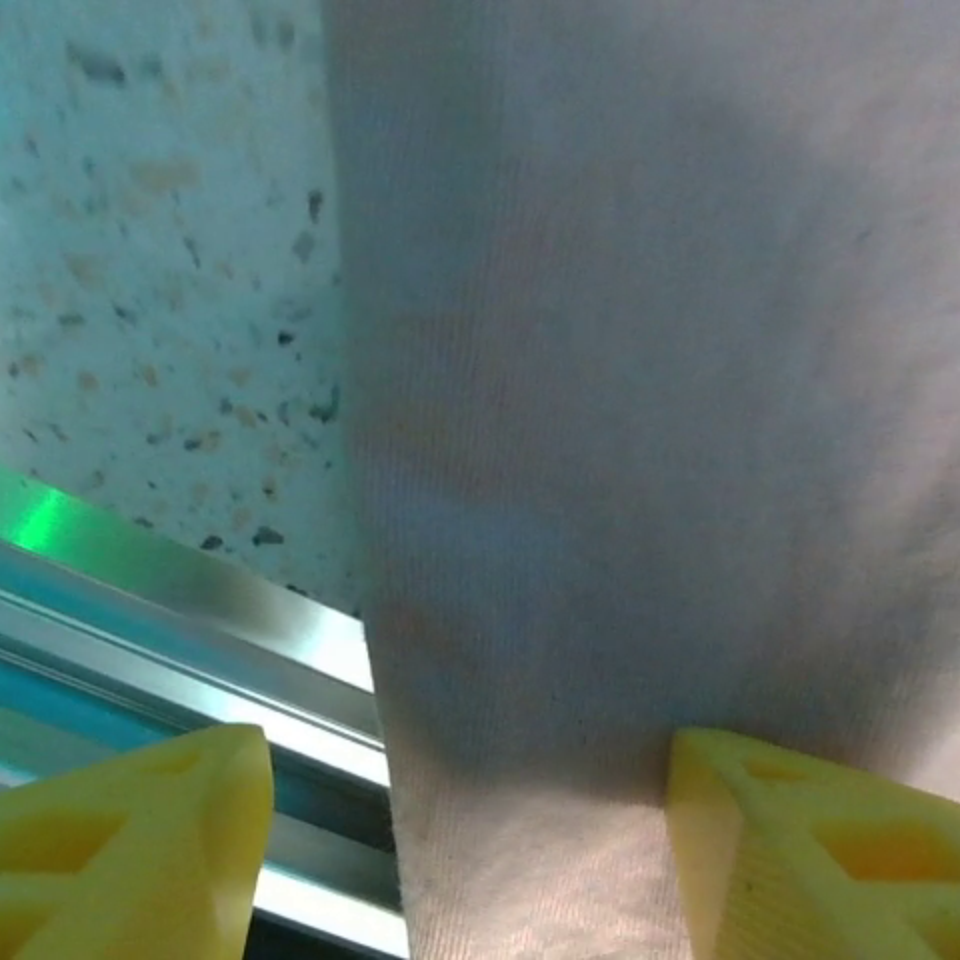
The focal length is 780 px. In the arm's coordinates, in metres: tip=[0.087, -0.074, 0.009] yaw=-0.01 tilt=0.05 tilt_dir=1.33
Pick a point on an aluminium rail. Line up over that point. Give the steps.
Aluminium rail: at (217, 601)
Going straight down, the gripper lands at: (466, 765)
Offset right in the picture ≈ -0.034 m
Offset up in the picture ≈ 0.011 m
Picture right, in the arm's axes = (cos(yaw), sin(yaw)) = (cos(-0.01), sin(-0.01)) = (1.000, -0.010)
Picture up, in the arm's axes = (-sin(yaw), cos(yaw)) = (0.010, 1.000)
Move = offset right × picture right + offset up × picture up = -0.034 × (1.000, -0.010) + 0.011 × (0.010, 1.000) = (-0.034, 0.011) m
Goal = tip + move = (0.087, -0.074) + (-0.034, 0.011) = (0.053, -0.063) m
Distance to move = √((-0.034)² + 0.011²) = 0.036 m
Lined up before moving (within 0.02 m)? 0.036 ≥ 0.02, so no
